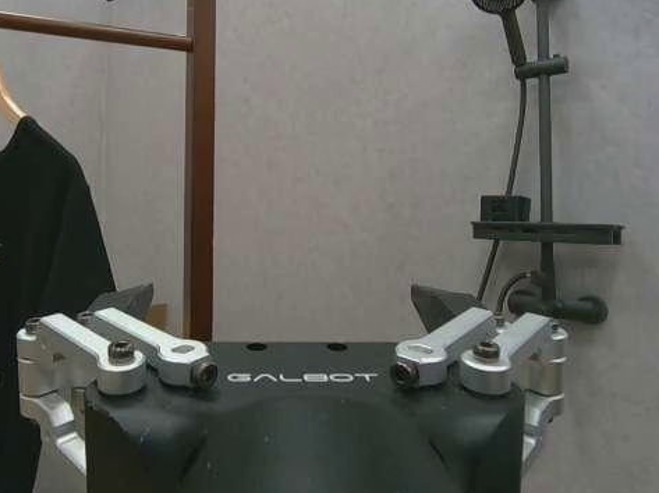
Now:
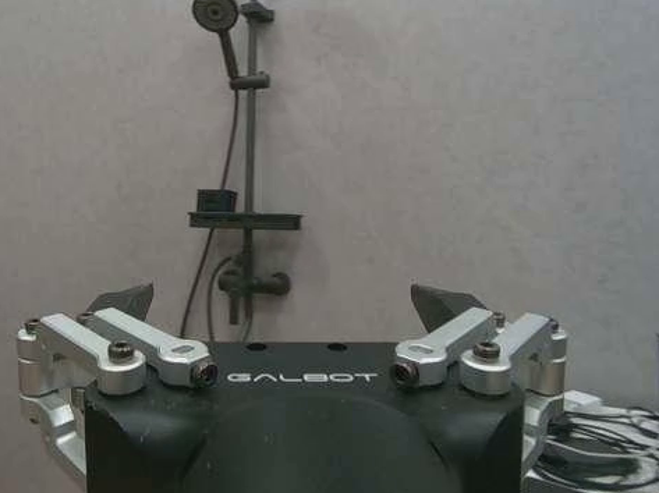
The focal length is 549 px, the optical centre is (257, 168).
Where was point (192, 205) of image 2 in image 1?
[475, 213]
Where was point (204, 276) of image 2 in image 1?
[489, 295]
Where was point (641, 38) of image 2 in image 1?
out of view
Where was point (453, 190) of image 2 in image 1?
out of view
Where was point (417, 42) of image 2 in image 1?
out of view
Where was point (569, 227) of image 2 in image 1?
out of view
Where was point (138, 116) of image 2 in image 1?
[402, 117]
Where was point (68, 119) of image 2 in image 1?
[326, 125]
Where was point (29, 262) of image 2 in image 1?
[292, 271]
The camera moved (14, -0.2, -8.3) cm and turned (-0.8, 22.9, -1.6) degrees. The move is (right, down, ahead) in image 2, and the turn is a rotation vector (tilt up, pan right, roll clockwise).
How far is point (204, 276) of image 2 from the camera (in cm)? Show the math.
Match in image 1: (489, 295)
Lens distortion: small
With the camera's turn undone = (489, 295) rotated by (0.8, -22.9, 1.6) degrees = (254, 280)
Parallax in x = 254 − 204 = 50 px
Pixels from centre = 254 − 257 = -3 px
Depth = (focal length × move right − pixels from centre × move ahead) ÷ parallax = (549 × 14 − (-3) × (-8.3)) ÷ 50 = (7686 − 24.9) ÷ 50 = 7661.1 ÷ 50 = 153.2 cm
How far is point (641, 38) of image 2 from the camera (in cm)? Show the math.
Match in image 1: out of view, so can't triangulate
Depth ≈ 117.3 cm
